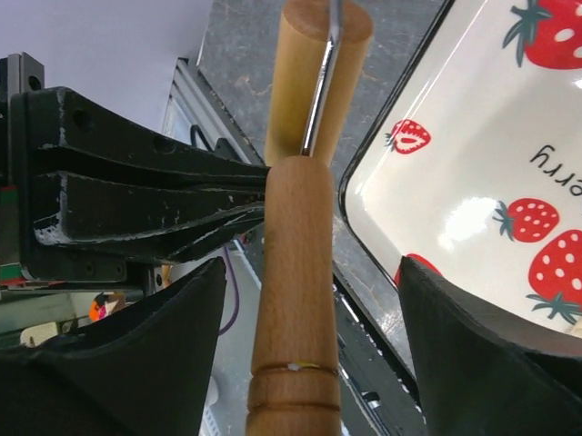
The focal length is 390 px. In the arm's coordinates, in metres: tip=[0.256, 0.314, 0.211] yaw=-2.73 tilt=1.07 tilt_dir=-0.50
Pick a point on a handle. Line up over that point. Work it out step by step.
Handle: pixel (294, 367)
Going straight down, the gripper lands at: (312, 264)
Error right in the picture ≈ 0.023 m, after correcting for the viewing angle (in raw pixels, the point is left of the landing spot)
Error up in the picture ≈ -0.023 m
Picture right, in the arm's axes = (cos(yaw), sin(yaw)) = (cos(-2.73), sin(-2.73)) = (-0.916, -0.400)
Picture up, in the arm's axes = (-sin(yaw), cos(yaw)) = (0.400, -0.916)
Move = error right × picture right + error up × picture up = 0.023 × (-0.916, -0.400) + (-0.023) × (0.400, -0.916) = (-0.030, 0.012) m
New position = tip + move = (0.256, 0.314) + (-0.030, 0.012) = (0.226, 0.326) m
Length of the move = √((-0.030)² + 0.012²) = 0.032 m
Lined up before moving (within 0.02 m)? 0.032 ≥ 0.02, so no
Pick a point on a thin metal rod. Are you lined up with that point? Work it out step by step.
Thin metal rod: pixel (335, 27)
Going straight down, the gripper lands at: (312, 264)
Error right in the picture ≈ -0.007 m, after correcting for the viewing angle (in raw pixels, the point is right of the landing spot)
Error up in the picture ≈ 0.092 m
Picture right, in the arm's axes = (cos(yaw), sin(yaw)) = (cos(-2.73), sin(-2.73)) = (-0.916, -0.400)
Picture up, in the arm's axes = (-sin(yaw), cos(yaw)) = (0.400, -0.916)
Move = error right × picture right + error up × picture up = -0.007 × (-0.916, -0.400) + 0.092 × (0.400, -0.916) = (0.043, -0.081) m
New position = tip + move = (0.256, 0.314) + (0.043, -0.081) = (0.299, 0.233) m
Length of the move = √(0.043² + (-0.081)²) = 0.092 m
Lined up (within 0.02 m)? 0.092 ≥ 0.02, so no
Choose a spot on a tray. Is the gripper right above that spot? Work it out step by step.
Tray: pixel (522, 181)
Going straight down, the gripper lands at: (312, 264)
Error right in the picture ≈ -0.002 m
Error up in the picture ≈ 0.029 m
Picture right, in the arm's axes = (cos(yaw), sin(yaw)) = (cos(-2.73), sin(-2.73)) = (-0.916, -0.400)
Picture up, in the arm's axes = (-sin(yaw), cos(yaw)) = (0.400, -0.916)
Move = error right × picture right + error up × picture up = -0.002 × (-0.916, -0.400) + 0.029 × (0.400, -0.916) = (0.013, -0.026) m
New position = tip + move = (0.256, 0.314) + (0.013, -0.026) = (0.269, 0.288) m
Length of the move = √(0.013² + (-0.026)²) = 0.029 m
Lined up (within 0.02 m)? 0.029 ≥ 0.02, so no
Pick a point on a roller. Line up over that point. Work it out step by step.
Roller: pixel (294, 404)
Going straight down, the gripper lands at: (312, 264)
Error right in the picture ≈ 0.028 m, after correcting for the viewing angle (in raw pixels, the point is left of the landing spot)
Error up in the picture ≈ -0.032 m
Picture right, in the arm's axes = (cos(yaw), sin(yaw)) = (cos(-2.73), sin(-2.73)) = (-0.916, -0.400)
Picture up, in the arm's axes = (-sin(yaw), cos(yaw)) = (0.400, -0.916)
Move = error right × picture right + error up × picture up = 0.028 × (-0.916, -0.400) + (-0.032) × (0.400, -0.916) = (-0.038, 0.018) m
New position = tip + move = (0.256, 0.314) + (-0.038, 0.018) = (0.218, 0.332) m
Length of the move = √((-0.038)² + 0.018²) = 0.042 m
Lined up before moving (within 0.02 m)? 0.042 ≥ 0.02, so no
